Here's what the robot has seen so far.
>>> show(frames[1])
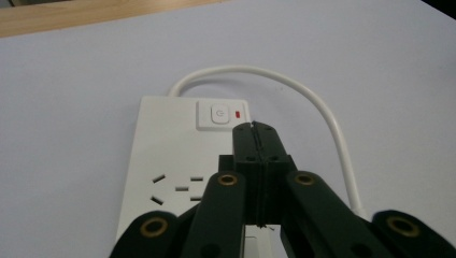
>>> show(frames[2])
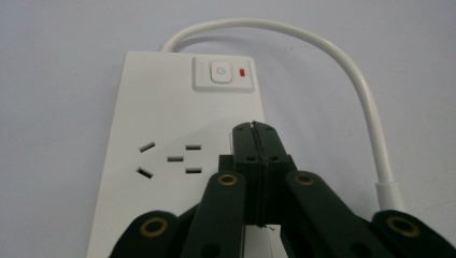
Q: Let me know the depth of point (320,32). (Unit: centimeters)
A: 22.8
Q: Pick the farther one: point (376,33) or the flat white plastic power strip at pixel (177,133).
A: point (376,33)
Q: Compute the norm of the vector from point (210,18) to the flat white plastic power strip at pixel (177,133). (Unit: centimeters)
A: 13.9
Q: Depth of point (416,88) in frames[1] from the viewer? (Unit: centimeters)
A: 28.0
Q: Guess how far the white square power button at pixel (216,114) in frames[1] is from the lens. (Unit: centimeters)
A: 17.6
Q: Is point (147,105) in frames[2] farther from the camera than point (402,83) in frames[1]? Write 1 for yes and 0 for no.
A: 0
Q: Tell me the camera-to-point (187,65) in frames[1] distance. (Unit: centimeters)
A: 24.3
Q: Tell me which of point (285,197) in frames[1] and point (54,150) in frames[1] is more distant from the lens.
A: point (54,150) in frames[1]
